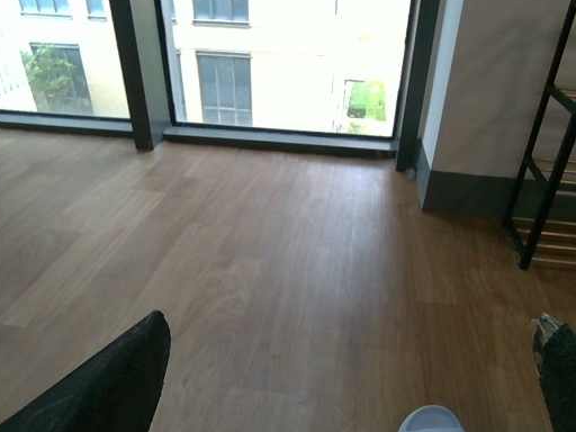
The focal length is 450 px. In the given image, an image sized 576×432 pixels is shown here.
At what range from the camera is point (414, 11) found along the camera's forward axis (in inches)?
54.57

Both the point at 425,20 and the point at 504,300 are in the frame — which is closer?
the point at 504,300

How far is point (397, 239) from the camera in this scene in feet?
3.442

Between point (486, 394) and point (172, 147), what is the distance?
4.087 ft

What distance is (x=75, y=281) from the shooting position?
37.25 inches

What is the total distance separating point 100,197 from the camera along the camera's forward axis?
126.4 centimetres

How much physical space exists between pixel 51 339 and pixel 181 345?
0.240 m

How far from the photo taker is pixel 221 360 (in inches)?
29.26

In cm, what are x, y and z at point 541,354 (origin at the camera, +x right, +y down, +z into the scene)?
(5.4, 3.0, 9.2)

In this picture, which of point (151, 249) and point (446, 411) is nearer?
point (446, 411)

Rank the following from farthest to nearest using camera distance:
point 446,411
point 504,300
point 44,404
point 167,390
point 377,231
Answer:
point 377,231
point 504,300
point 167,390
point 446,411
point 44,404

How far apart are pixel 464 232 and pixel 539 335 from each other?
1043 millimetres

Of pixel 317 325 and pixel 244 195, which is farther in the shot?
pixel 244 195

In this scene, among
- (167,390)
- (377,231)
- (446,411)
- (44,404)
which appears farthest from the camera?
(377,231)

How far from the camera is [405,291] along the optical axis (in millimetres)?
884

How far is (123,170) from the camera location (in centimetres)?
141.3

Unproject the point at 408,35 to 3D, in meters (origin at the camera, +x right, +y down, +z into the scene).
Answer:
(0.402, -0.599, 1.491)

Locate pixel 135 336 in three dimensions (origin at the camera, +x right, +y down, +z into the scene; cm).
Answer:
(-2.9, 2.3, 8.7)

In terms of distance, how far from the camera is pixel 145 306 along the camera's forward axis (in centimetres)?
86.8

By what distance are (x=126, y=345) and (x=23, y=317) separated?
914 mm

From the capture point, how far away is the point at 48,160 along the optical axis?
4.858 ft

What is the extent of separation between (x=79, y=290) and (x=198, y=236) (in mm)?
284

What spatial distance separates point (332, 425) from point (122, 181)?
97.9cm
